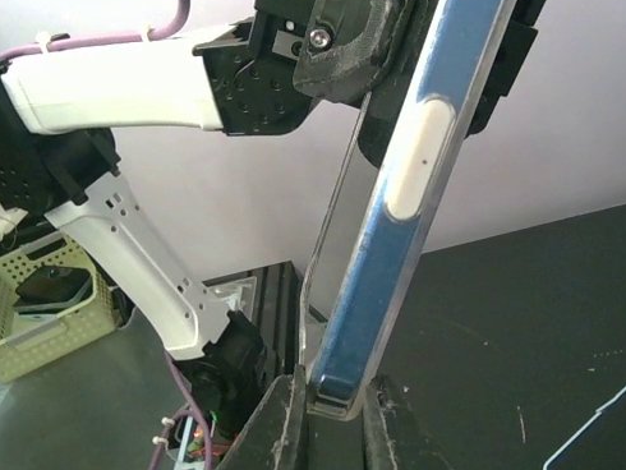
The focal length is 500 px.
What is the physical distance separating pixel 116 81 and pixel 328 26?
226 millimetres

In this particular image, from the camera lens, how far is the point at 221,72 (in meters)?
0.29

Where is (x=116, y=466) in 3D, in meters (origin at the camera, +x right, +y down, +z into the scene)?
(-0.239, 0.283, 0.613)

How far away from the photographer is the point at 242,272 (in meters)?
0.88

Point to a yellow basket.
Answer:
(40, 309)

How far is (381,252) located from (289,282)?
2.450 ft

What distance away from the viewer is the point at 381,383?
8.5 centimetres

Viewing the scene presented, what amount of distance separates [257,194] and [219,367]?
0.36m

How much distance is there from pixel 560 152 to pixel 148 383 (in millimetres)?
698

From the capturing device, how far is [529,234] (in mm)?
744

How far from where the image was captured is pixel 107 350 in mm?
814

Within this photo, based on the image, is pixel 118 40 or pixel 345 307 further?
pixel 118 40

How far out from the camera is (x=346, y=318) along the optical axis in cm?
8.4

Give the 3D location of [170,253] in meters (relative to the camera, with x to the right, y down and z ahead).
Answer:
(-0.139, 0.018, 0.493)

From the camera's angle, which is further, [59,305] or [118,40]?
[59,305]

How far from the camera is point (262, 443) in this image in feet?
0.23

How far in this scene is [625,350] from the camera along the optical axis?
53.6 cm

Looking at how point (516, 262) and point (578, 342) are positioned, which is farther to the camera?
point (516, 262)
